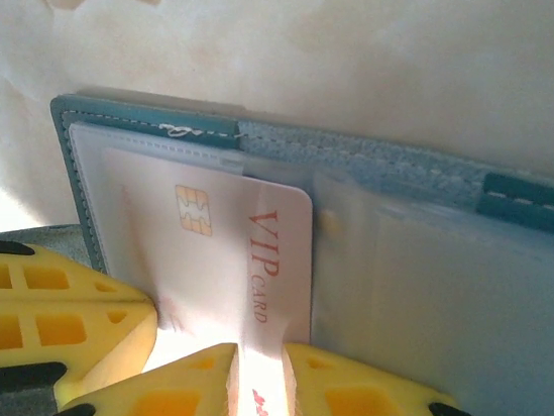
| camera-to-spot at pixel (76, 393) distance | 7.5 centimeters |
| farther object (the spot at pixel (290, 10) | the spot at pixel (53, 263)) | the spot at pixel (53, 263) |
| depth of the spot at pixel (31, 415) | 7.0 centimeters |
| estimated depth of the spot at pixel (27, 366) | 7.2 centimeters |
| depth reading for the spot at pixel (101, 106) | 9.1 centimeters |
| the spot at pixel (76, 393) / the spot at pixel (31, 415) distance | 0.8 centimeters |
